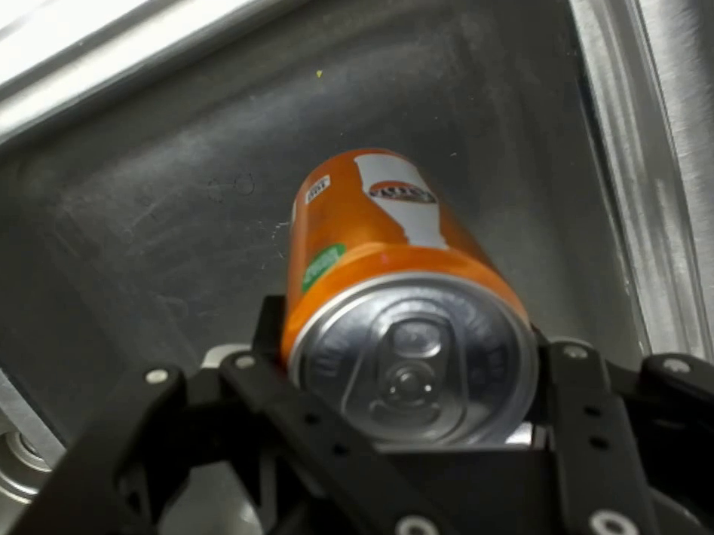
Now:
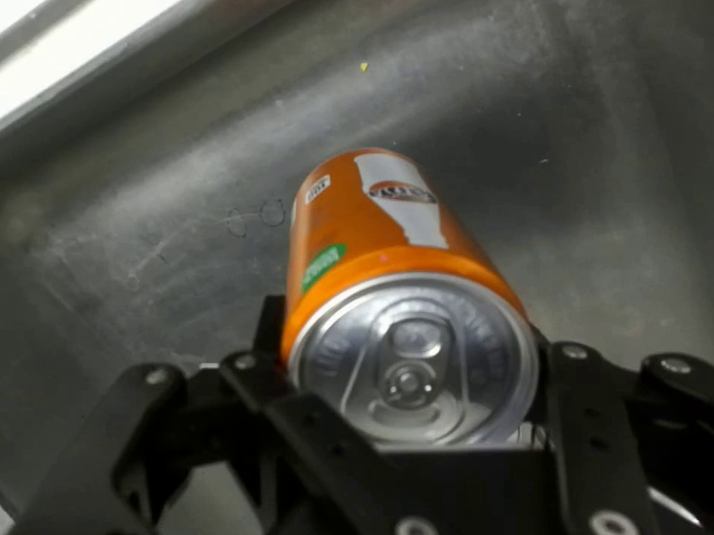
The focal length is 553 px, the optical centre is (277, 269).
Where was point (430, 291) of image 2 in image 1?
moved
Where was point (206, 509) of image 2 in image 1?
hidden
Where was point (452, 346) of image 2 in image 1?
moved
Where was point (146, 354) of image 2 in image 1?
[136, 296]
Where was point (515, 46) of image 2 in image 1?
[434, 66]
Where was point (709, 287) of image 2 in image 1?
[571, 257]
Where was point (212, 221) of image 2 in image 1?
[195, 188]
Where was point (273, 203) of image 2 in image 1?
[245, 176]
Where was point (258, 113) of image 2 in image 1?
[235, 104]
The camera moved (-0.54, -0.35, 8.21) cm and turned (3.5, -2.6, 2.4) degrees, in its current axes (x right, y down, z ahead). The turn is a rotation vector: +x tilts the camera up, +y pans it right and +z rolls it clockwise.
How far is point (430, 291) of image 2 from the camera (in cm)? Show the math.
Match in image 1: it moved, so can't triangulate
Estimated depth ≈ 12.1 cm
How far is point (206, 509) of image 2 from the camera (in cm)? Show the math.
Match in image 1: hidden, so can't triangulate
Estimated depth ≈ 41.0 cm
